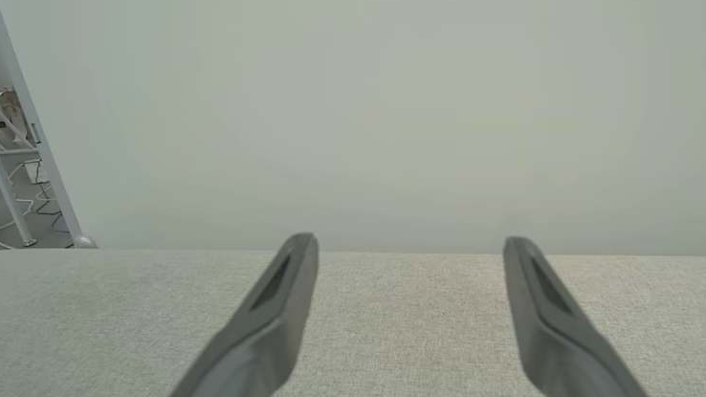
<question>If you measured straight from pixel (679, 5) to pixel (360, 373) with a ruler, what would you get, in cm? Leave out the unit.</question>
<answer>53</answer>
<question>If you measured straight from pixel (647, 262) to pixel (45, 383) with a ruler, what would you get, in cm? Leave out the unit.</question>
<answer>52</answer>
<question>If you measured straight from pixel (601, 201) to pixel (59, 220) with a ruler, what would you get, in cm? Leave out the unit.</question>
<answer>169</answer>
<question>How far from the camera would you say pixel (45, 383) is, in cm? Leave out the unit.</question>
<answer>35</answer>
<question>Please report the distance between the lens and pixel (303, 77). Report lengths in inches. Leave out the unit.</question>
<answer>26</answer>
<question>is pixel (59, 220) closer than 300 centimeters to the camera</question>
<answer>yes</answer>
